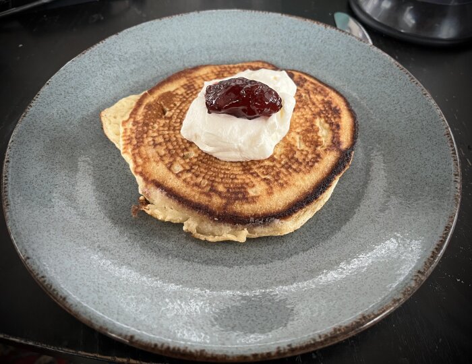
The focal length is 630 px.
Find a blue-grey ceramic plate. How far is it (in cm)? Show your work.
Position in the image: (249, 274)
Edges: (3, 199), (458, 196)
Size in the image = √((458 − 3)² + (199 − 196)²) = 455 px
True size ≈ 26.7 cm
Distance from the camera = focal length × true size ÷ size in the image = 630 × 26.7 ÷ 455 = 37.0 cm
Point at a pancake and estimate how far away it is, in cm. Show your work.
Position in the image: (232, 183)
Edges: (116, 146), (347, 164)
Size in the image = √((347 − 116)² + (164 − 146)²) = 232 px
True size ≈ 14.1 cm
Distance from the camera = focal length × true size ÷ size in the image = 630 × 14.1 ÷ 232 = 38.3 cm
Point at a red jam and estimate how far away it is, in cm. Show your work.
Position in the image: (242, 98)
Edges: (205, 96), (281, 102)
Size in the image = √((281 − 205)² + (102 − 96)²) = 76 px
True size ≈ 4.5 cm
Distance from the camera = focal length × true size ÷ size in the image = 630 × 4.5 ÷ 76 = 37.3 cm
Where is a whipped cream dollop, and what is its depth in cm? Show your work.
Position in the image: (241, 129)
Edges: (189, 140), (295, 100)
Size in the image = √((295 − 189)² + (140 − 100)²) = 113 px
True size ≈ 6.8 cm
Distance from the camera = focal length × true size ÷ size in the image = 630 × 6.8 ÷ 113 = 37.9 cm
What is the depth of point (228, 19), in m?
0.491
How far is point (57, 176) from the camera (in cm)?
38.9
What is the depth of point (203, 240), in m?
0.370
